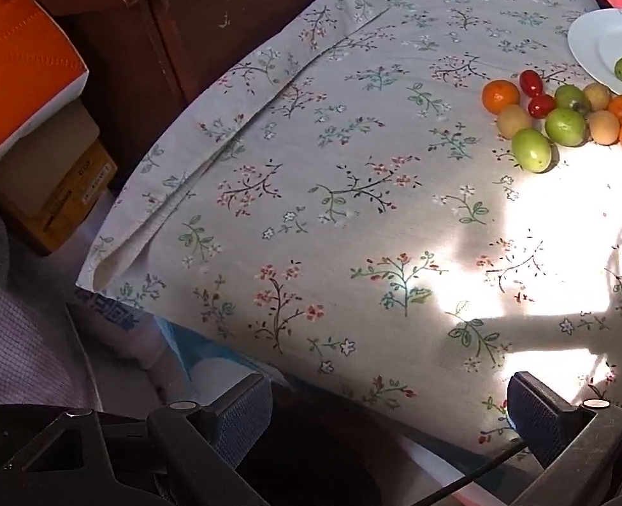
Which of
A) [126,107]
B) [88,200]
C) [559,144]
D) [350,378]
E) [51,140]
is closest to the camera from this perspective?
[350,378]

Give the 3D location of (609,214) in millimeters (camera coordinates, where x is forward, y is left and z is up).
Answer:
(282, -205, 28)

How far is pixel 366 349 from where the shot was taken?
266 millimetres

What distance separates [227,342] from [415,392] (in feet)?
0.436

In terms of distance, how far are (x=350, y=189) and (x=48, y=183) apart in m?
0.297

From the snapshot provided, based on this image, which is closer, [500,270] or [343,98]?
[500,270]

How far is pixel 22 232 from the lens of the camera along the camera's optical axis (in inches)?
16.55

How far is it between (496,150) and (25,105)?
380mm

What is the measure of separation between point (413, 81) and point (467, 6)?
0.614ft

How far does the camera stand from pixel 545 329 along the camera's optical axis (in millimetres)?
247

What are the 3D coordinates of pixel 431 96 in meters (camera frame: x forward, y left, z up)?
(0.386, -0.101, 0.136)

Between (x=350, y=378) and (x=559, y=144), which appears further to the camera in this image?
(x=559, y=144)

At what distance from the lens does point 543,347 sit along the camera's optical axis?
241 millimetres

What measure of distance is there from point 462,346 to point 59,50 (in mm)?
391

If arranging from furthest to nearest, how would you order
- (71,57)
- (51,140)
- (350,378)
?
1. (51,140)
2. (71,57)
3. (350,378)

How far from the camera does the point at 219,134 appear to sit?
1.267 ft

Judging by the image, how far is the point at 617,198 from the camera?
0.289 metres

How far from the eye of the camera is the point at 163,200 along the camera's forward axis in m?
0.349

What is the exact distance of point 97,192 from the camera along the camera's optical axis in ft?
1.626

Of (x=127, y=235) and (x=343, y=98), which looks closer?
(x=127, y=235)

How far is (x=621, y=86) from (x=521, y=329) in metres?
0.273

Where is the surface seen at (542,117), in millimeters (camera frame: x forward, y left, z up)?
(343, -184, 113)

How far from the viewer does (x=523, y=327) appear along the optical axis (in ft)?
0.822
